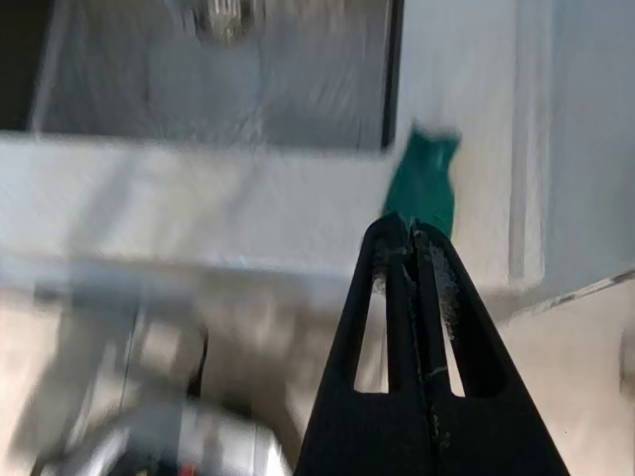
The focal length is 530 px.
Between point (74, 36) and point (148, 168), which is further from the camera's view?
point (74, 36)

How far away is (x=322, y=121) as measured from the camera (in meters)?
0.690

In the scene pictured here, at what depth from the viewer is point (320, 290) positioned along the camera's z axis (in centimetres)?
47.3

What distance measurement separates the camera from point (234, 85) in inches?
28.18

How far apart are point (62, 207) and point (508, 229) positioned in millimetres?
396

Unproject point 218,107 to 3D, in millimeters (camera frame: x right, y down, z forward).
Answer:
(-128, -170, 709)

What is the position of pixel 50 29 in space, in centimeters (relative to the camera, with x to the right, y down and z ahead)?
(-35.9, -28.1, 74.8)

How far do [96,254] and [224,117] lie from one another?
0.951ft

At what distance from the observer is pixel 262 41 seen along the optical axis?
73.2 centimetres

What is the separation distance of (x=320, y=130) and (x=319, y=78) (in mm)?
76

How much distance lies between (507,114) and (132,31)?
52.9 cm

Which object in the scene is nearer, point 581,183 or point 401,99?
point 581,183

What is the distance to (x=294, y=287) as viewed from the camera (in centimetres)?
47.6

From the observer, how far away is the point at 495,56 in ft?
1.731

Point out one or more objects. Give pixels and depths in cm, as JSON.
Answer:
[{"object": "sponge", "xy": [422, 180], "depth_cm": 47.3}]

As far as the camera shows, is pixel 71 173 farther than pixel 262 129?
No

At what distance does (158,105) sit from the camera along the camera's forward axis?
2.356 ft

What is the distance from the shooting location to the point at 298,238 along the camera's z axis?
46.6 cm
